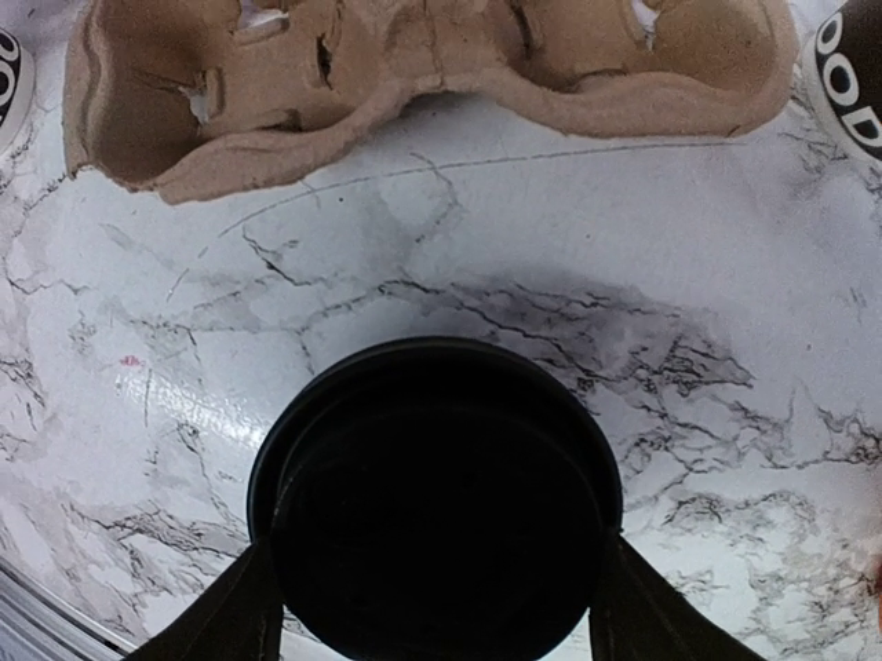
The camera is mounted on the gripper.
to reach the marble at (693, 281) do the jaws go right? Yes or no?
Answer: Yes.
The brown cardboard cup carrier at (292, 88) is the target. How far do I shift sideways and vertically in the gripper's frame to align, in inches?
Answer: 1.8 inches to the left; 3.8 inches up.
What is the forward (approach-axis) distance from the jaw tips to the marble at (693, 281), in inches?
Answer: About 2.9 inches.
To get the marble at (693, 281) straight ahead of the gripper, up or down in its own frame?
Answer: Up.
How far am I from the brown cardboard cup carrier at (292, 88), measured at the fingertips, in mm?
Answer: About 145 millimetres.
